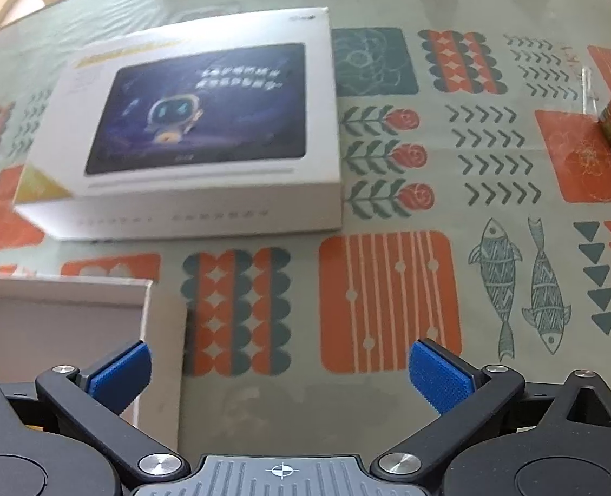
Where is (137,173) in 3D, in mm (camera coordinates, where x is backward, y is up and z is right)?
(-250, 50, -111)

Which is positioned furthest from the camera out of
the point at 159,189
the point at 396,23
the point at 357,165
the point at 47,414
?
the point at 396,23

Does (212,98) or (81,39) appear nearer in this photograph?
(212,98)

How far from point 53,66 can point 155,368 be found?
0.438m

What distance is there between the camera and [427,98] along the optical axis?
0.343 meters

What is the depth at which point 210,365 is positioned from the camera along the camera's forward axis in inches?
10.81

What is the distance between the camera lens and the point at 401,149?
32.5 centimetres

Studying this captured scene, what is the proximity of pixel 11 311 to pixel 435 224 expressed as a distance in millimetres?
367

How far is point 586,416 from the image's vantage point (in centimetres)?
7.2

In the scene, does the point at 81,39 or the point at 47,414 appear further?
the point at 81,39

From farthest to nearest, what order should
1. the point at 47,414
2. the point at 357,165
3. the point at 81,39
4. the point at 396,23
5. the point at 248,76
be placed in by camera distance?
the point at 81,39
the point at 396,23
the point at 357,165
the point at 248,76
the point at 47,414

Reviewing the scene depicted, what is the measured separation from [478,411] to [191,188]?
0.698 ft

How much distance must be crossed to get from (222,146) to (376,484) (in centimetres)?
23.2

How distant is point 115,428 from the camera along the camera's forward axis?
6.3 cm

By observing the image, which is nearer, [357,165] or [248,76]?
[248,76]

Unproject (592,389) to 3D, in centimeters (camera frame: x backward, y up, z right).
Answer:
(-7.3, -3.2, 6.8)

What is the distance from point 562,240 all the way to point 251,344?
0.852ft

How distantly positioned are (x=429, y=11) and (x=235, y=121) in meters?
0.297

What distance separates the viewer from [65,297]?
0.275m

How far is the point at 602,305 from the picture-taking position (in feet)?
0.861

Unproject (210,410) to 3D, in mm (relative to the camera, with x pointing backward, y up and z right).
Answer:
(-263, -114, -65)

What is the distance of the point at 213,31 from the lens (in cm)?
29.8

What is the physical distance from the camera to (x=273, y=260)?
29.9cm
